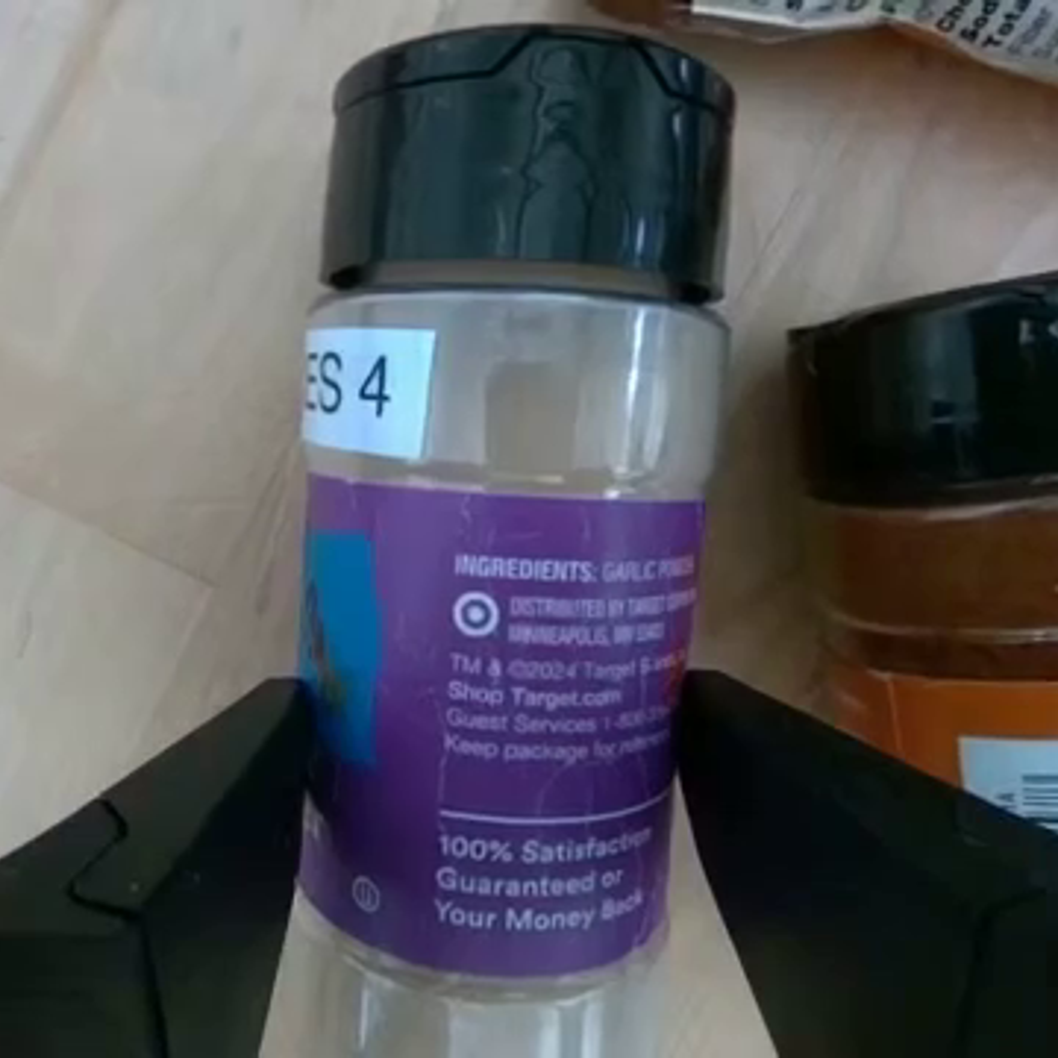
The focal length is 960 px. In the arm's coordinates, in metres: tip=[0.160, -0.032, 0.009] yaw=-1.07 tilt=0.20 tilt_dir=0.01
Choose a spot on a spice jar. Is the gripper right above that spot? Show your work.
Spice jar: pixel (1024, 465)
Where the gripper would land: (483, 704)
Error right in the image ≈ 0.050 m
Error up in the image ≈ 0.029 m
Image right, in the arm's axes = (cos(yaw), sin(yaw)) = (cos(-1.07), sin(-1.07)) = (0.480, -0.877)
Image up, in the arm's axes = (-sin(yaw), cos(yaw)) = (0.877, 0.480)
Move = error right × image right + error up × image up = 0.050 × (0.480, -0.877) + 0.029 × (0.877, 0.480) = (0.049, -0.030) m
Goal = tip + move = (0.160, -0.032) + (0.049, -0.030) = (0.209, -0.062) m
Length of the move = √(0.049² + (-0.030)²) = 0.057 m
Lined up (within 0.02 m)? 0.057 ≥ 0.02, so no
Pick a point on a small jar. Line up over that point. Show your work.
Small jar: pixel (515, 348)
Where the gripper would land: (483, 704)
Error right in the image ≈ -0.001 m
Error up in the image ≈ 0.039 m
Image right, in the arm's axes = (cos(yaw), sin(yaw)) = (cos(-1.07), sin(-1.07)) = (0.480, -0.877)
Image up, in the arm's axes = (-sin(yaw), cos(yaw)) = (0.877, 0.480)
Move = error right × image right + error up × image up = -0.001 × (0.480, -0.877) + 0.039 × (0.877, 0.480) = (0.034, 0.020) m
Goal = tip + move = (0.160, -0.032) + (0.034, 0.020) = (0.194, -0.012) m
Length of the move = √(0.034² + 0.020²) = 0.039 m
Lined up to begin with (within 0.02 m)? 0.039 ≥ 0.02, so no
